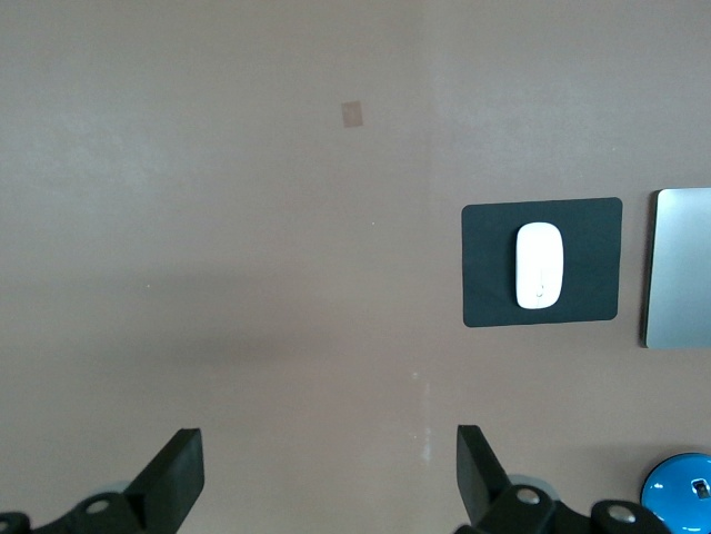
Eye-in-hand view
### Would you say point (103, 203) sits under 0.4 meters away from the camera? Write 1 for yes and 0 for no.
0

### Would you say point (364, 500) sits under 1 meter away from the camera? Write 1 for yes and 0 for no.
1

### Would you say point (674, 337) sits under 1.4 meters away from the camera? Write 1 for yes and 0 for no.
1

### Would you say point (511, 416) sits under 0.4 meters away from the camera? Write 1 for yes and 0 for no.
0

